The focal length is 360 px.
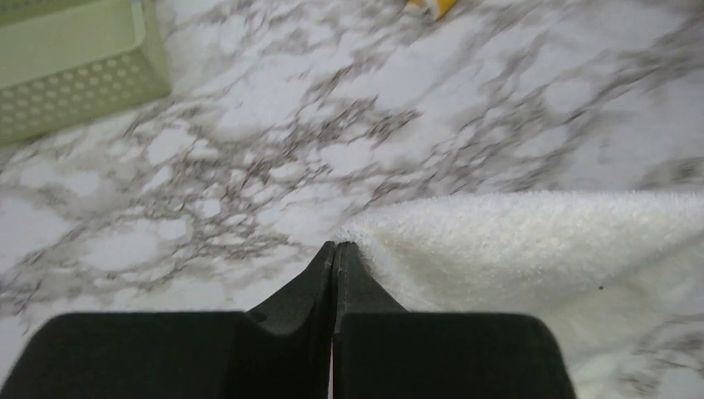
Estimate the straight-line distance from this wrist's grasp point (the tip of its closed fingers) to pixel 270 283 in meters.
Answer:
0.228

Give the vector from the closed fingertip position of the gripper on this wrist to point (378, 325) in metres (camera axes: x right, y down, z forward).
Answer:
(0.009, -0.007, -0.116)

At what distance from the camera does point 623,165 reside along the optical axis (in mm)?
383

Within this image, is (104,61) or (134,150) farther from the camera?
(134,150)

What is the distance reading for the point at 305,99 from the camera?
1.398ft

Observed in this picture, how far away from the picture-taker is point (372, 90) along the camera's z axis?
42.7 cm

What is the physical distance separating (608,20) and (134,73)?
570mm

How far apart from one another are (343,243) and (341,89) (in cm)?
32.6

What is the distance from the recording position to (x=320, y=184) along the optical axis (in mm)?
389

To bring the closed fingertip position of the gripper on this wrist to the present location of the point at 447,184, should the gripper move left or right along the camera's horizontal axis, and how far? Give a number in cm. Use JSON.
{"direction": "right", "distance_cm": 10.5}

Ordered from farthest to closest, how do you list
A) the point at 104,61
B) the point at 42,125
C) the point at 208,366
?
the point at 42,125 → the point at 104,61 → the point at 208,366

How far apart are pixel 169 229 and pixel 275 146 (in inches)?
5.62

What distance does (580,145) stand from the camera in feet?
1.288

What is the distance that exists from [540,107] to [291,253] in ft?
1.059

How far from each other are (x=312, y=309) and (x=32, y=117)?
18.91 inches

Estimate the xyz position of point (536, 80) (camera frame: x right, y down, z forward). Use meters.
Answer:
(0.215, -0.147, 0.424)

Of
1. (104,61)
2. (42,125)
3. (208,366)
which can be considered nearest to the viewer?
(208,366)

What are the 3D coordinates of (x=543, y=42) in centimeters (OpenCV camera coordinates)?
(23.3, -19.9, 44.1)

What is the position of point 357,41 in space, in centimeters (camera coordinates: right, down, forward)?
(0.3, -20.4, 45.2)

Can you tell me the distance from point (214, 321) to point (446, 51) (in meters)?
0.472

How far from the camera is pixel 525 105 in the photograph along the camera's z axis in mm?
412

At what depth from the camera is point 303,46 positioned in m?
0.453

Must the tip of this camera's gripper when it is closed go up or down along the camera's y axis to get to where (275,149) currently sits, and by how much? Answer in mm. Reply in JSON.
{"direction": "up", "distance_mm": 80}

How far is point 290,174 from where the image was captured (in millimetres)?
394

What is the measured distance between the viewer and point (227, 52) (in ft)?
1.491

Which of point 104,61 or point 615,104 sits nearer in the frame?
point 104,61

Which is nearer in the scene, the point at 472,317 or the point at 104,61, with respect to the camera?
the point at 472,317
